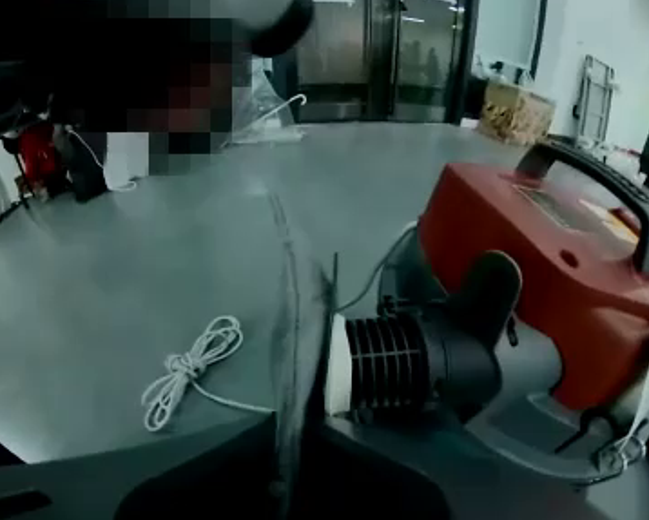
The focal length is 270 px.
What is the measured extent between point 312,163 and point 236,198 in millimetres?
544

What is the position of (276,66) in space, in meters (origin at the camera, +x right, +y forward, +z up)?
(-0.346, 1.941, 1.557)

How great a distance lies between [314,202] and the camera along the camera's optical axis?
3.862 ft

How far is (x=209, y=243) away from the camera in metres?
0.92

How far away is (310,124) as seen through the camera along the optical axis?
2328mm

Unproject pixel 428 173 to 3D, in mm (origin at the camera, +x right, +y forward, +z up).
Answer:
(591, 1505, 492)

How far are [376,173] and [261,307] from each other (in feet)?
3.46

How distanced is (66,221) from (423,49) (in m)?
2.98

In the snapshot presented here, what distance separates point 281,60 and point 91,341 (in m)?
2.29

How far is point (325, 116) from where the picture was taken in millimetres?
2331

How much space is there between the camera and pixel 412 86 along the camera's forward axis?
2.30 meters

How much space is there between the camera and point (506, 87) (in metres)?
2.10

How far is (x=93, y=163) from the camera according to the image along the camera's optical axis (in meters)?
1.21

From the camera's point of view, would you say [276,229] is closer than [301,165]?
Yes

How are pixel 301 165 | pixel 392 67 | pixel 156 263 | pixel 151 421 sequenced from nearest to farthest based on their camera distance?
1. pixel 151 421
2. pixel 156 263
3. pixel 301 165
4. pixel 392 67

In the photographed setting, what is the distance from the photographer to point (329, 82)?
84.90 inches

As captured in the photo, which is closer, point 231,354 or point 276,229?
point 231,354

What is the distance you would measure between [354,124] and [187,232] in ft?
6.26

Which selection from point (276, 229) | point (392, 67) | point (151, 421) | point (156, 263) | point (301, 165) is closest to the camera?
point (151, 421)

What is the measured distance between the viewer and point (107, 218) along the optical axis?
108.3 cm

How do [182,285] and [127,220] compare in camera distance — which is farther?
[127,220]

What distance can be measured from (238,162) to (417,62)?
190.7 centimetres

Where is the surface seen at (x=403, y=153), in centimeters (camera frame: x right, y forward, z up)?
(52.4, 175.1, 70.2)
